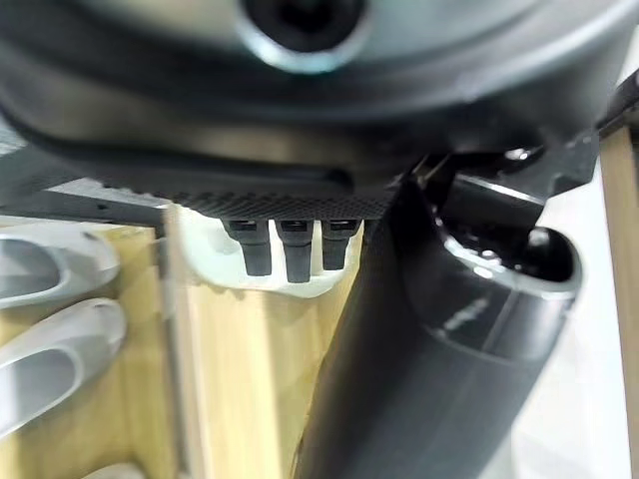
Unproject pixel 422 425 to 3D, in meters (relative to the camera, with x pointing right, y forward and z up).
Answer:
(0.018, 0.060, -0.034)

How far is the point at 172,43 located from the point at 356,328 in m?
0.06

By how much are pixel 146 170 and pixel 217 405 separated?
0.690 ft

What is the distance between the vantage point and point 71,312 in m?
0.39

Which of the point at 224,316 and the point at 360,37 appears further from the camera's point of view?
the point at 224,316

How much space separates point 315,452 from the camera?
80 millimetres

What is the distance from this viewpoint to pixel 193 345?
0.21m

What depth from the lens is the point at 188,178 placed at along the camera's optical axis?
5.8cm

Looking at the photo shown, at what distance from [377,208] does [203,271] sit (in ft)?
0.55

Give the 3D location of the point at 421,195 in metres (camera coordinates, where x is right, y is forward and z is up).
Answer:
(0.018, 0.061, 0.011)

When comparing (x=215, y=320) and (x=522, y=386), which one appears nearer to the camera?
(x=522, y=386)

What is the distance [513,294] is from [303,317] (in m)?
0.30

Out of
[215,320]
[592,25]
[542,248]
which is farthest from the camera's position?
[215,320]

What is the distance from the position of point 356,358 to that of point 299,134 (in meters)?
0.05

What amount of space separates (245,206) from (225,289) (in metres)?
0.16

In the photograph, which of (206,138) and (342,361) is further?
(342,361)

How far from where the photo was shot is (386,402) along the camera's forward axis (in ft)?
0.20

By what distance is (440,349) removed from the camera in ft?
0.18

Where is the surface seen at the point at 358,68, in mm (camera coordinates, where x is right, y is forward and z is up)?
(4, 44, 27)

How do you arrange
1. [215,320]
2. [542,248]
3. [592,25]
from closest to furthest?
[592,25] → [542,248] → [215,320]

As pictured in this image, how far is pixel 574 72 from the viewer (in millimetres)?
44

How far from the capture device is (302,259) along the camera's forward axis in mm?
166

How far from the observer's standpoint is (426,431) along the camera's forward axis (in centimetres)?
6.1
